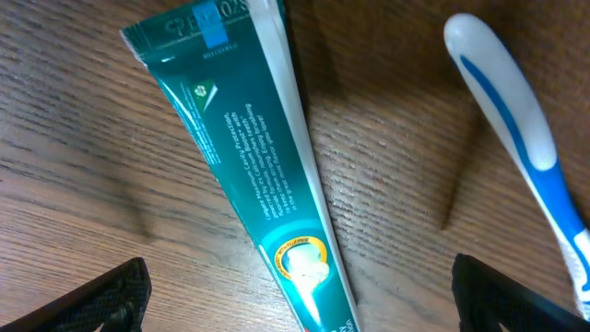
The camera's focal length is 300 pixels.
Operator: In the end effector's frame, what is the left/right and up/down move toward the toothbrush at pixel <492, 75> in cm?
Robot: right 4.7, then up 6.1
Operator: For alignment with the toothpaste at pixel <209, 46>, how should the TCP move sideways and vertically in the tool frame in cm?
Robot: left 1.8, then up 6.8
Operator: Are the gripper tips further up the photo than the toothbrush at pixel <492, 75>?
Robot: no
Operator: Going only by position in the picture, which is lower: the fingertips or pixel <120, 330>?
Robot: pixel <120, 330>
